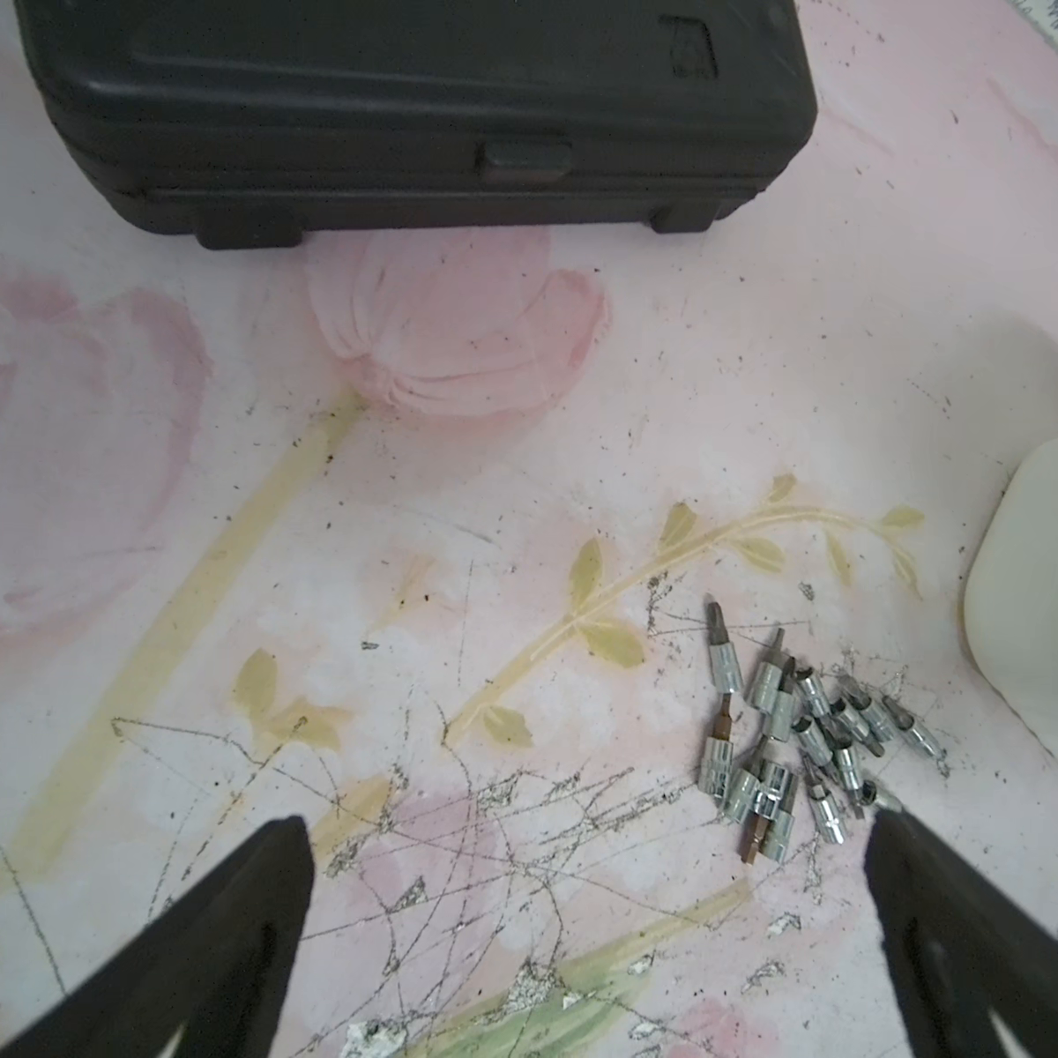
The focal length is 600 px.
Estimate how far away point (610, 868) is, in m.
0.22
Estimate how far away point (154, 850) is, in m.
0.17
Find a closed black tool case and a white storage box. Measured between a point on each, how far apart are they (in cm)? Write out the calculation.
Closed black tool case: at (395, 100), depth ~ 15.4 cm
White storage box: at (1037, 567), depth ~ 26.4 cm
Offset in the image plane ~ 27.8 cm
Depth offset = 26.4 - 15.4 = 11.0 cm
Total distance = sqrt(offset in the image plane**2 + depth offset**2) = sqrt(27.8**2 + 11.0**2) = 29.9 cm
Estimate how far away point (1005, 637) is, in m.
0.27
